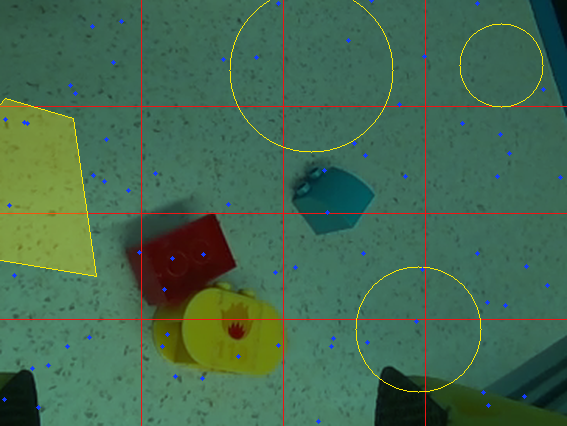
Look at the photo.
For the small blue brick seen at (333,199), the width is 44mm.
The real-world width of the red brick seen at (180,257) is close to 35mm.
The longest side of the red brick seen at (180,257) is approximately 51mm.
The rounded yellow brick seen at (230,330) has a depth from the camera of 300mm.
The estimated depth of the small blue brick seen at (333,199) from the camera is 367mm.
